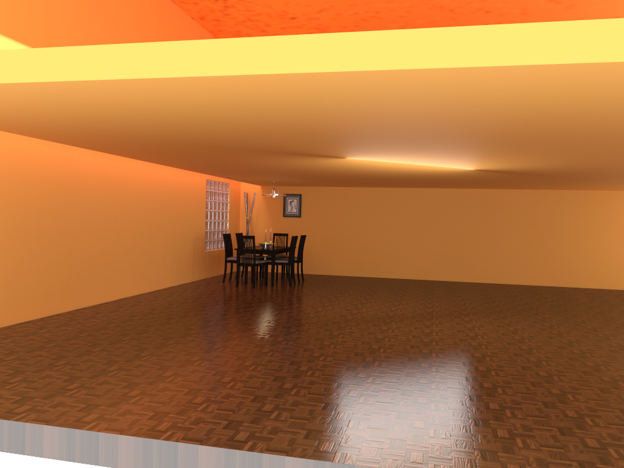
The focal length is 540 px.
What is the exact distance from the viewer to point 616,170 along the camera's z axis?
20.0 ft

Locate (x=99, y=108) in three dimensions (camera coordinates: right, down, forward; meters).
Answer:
(-1.30, -0.77, 3.30)

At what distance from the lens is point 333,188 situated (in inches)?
412

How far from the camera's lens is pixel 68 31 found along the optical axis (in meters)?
5.73

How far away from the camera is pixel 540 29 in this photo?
2.16m

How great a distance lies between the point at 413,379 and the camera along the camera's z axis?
3670 mm

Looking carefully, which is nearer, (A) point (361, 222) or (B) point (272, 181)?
(B) point (272, 181)

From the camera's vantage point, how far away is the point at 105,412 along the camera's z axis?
2.91m

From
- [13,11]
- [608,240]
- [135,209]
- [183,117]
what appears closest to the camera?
[183,117]

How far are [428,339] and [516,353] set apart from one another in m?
0.79

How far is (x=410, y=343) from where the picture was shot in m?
4.78

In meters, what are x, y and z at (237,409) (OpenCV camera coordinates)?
(-0.41, 0.98, 3.01)

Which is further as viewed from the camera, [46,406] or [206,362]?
[206,362]

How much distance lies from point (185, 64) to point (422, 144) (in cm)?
244

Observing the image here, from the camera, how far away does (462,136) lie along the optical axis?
398 cm

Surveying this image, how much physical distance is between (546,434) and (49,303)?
4.83 meters

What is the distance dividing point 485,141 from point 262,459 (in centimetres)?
291

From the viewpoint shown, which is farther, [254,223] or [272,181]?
[254,223]

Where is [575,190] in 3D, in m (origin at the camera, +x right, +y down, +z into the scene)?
(4.64, -0.77, 9.50)

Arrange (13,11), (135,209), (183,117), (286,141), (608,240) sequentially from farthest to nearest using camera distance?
1. (608,240)
2. (135,209)
3. (13,11)
4. (286,141)
5. (183,117)

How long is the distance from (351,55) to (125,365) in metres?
2.71

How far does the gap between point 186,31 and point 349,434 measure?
7.34 m

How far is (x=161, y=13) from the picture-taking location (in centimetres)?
762
